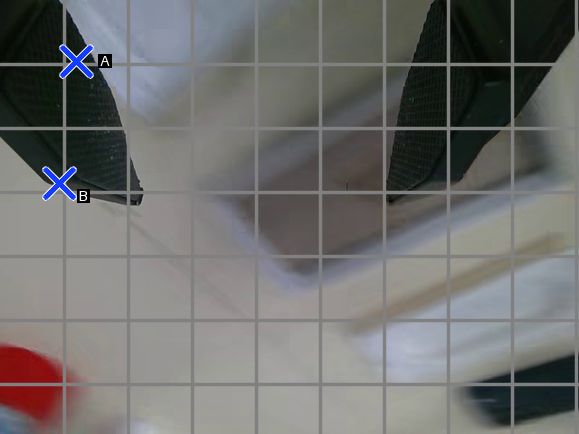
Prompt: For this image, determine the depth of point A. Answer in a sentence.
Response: The camera depth at point A is 7.3 cm.

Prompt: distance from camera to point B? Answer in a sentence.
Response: The camera sees point B at a depth of 7.6 cm.

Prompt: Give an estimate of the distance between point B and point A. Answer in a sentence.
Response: Going straight from point B to point A covers 2.6 cm.

